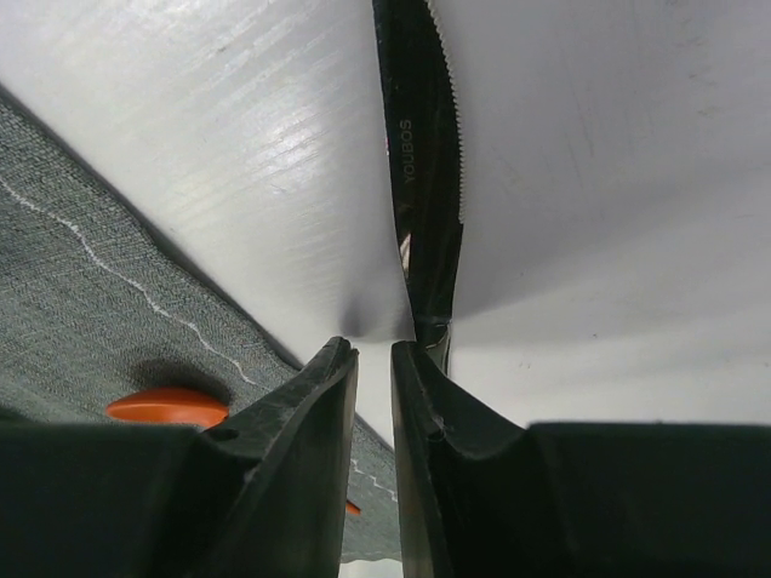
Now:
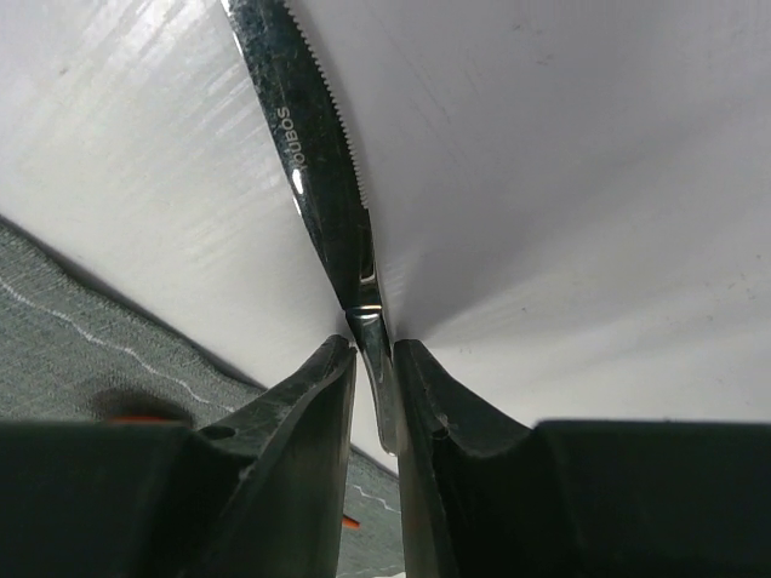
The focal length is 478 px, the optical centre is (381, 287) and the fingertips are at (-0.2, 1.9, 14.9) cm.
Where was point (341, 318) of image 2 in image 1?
[406, 319]
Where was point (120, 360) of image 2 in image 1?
[179, 333]
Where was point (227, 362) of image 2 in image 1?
[286, 349]
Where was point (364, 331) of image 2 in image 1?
[429, 336]
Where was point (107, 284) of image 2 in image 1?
[192, 260]
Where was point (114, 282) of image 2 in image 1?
[200, 260]
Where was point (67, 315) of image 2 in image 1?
[142, 285]
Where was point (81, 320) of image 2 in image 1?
[155, 291]
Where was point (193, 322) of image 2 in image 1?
[266, 307]
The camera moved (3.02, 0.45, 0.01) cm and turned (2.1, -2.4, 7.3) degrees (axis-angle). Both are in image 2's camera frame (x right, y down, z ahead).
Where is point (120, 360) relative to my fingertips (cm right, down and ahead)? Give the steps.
Match in image 1: (179, 333)
Lens distortion: small
With the camera's turn undone = (179, 333) rotated by (-2.1, 2.4, -7.3) degrees = (210, 374)
Shift in x = 210 - 120 = 90 px
Pixels from centre = 210 - 381 = -171 px
Depth = (focal length · move right - pixels from centre · move ahead) / shift = (478 · 3.02 - (-171) · 0.01) / 90 = (1443.56 - (-1.71)) / 90 = 1445.27 / 90 = 16.1 cm
Right of the camera = (x - centre x) · depth / focal length = (120 - 381) · 16.1 / 478 = -8.8 cm
Down from the camera = (y - centre y) · depth / focal length = (360 - 287) · 16.1 / 478 = 2.5 cm
Offset = (right, down, depth) - fingertips = (-8.8, 2.5, 16.1) - (-0.2, 1.9, 14.9) = (-8.6, 0.6, 1.2) cm
Is that point where the fingertips would close? no
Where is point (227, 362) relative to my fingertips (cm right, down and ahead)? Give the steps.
Match in image 1: (286, 349)
Lens distortion: small
With the camera's turn undone = (286, 349) rotated by (-2.1, 2.4, -7.3) degrees = (316, 377)
Shift in x = 316 - 227 = 89 px
Pixels from centre = 316 - 381 = -65 px
Depth = (focal length · move right - pixels from centre · move ahead) / shift = (478 · 3.02 - (-65) · 0.01) / 89 = (1443.56 - (-0.65)) / 89 = 1444.21 / 89 = 16.2 cm
Right of the camera = (x - centre x) · depth / focal length = (227 - 381) · 16.2 / 478 = -5.2 cm
Down from the camera = (y - centre y) · depth / focal length = (362 - 287) · 16.2 / 478 = 2.5 cm
Offset = (right, down, depth) - fingertips = (-5.2, 2.5, 16.2) - (-0.2, 1.9, 14.9) = (-5.0, 0.6, 1.3) cm
Is that point where the fingertips would close? maybe
